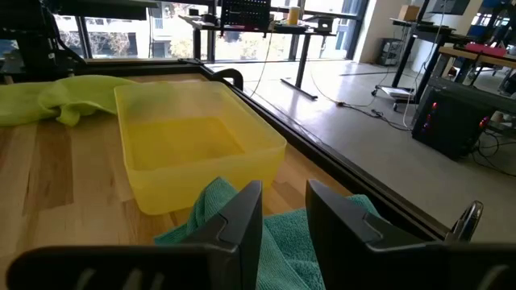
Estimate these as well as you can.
What is the separation between the fingertips and the yellow basket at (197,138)? Report lengths in centimeters. Just the number.
=> 35.2
